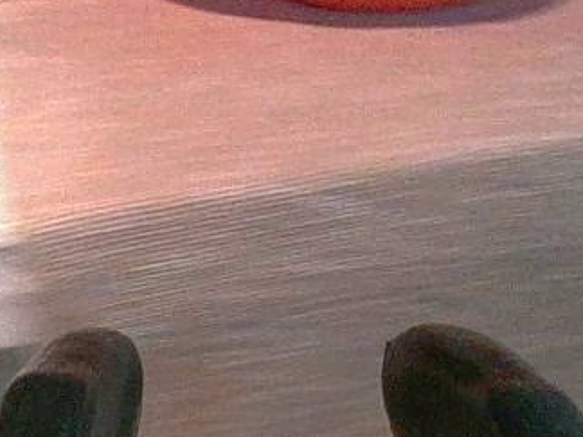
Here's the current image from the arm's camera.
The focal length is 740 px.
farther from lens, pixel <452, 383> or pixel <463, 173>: pixel <463, 173>
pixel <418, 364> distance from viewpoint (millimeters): 93
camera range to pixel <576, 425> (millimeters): 73
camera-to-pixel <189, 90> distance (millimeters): 240
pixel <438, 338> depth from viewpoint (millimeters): 96
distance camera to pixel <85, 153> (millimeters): 197
